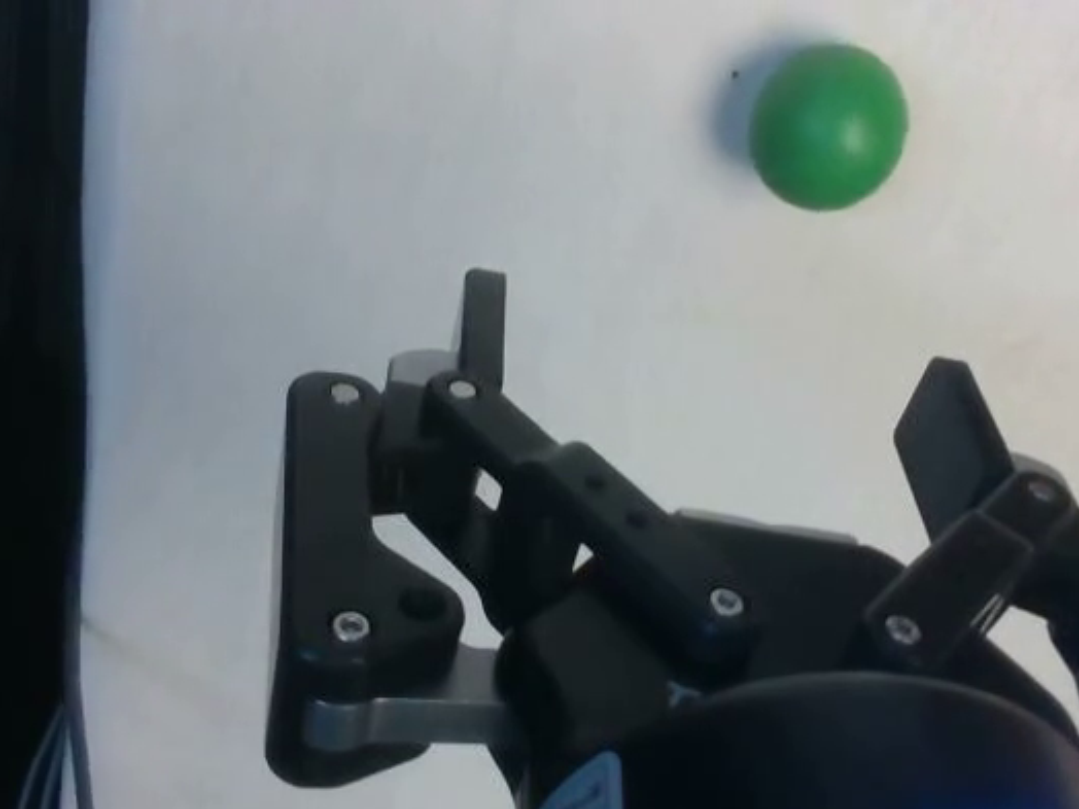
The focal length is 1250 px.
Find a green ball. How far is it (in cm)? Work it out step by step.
Pixel: (828, 124)
Edges: (774, 73), (882, 181)
Apparent size = √((882 - 774)² + (181 - 73)²) = 153 px
Actual size ≈ 4.2 cm
Distance = focal length × actual size / apparent size = 1250 × 4.2 / 153 = 34.3 cm
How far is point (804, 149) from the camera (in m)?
0.341
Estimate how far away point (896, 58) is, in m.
0.365
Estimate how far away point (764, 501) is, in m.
0.474
